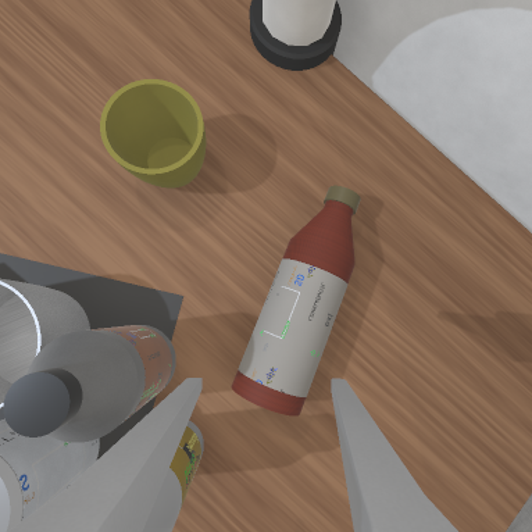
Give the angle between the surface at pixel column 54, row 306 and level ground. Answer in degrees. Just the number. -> 88
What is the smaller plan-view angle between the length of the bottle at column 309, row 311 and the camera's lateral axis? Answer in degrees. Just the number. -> 68
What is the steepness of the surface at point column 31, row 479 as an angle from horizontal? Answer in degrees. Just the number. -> 90
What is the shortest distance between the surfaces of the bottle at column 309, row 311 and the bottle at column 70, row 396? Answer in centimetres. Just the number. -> 5.2
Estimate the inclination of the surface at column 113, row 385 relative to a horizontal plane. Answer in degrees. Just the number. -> 57
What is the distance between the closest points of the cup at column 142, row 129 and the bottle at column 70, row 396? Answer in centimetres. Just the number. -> 11.4
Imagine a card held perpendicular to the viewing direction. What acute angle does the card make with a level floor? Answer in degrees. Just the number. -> 7
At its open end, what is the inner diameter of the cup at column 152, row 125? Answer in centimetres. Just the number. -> 6.8
